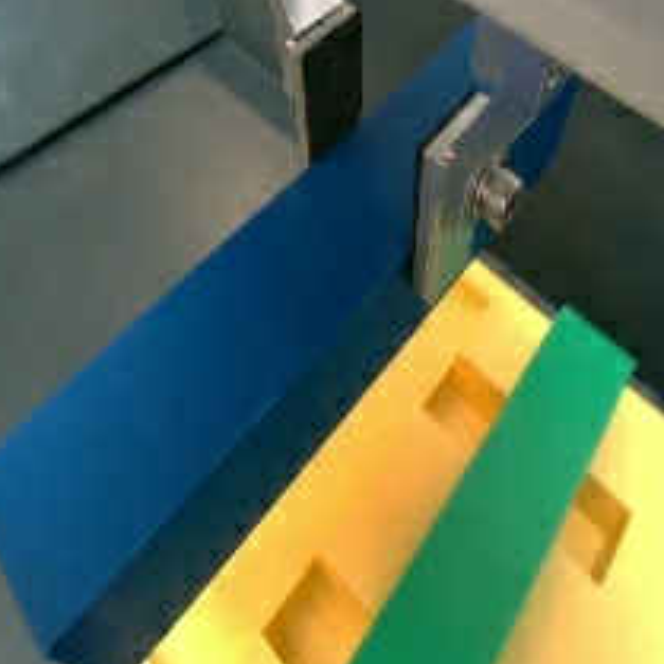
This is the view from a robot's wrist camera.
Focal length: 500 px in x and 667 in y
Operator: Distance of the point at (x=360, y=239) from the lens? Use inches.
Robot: roughly 5.1in
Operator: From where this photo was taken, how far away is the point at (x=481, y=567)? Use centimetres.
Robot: roughly 17.9cm
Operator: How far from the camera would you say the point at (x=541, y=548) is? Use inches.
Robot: roughly 7.1in
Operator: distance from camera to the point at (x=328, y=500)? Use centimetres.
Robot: roughly 22.1cm
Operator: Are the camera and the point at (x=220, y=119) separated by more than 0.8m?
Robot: no
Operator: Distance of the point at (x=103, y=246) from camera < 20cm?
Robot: no
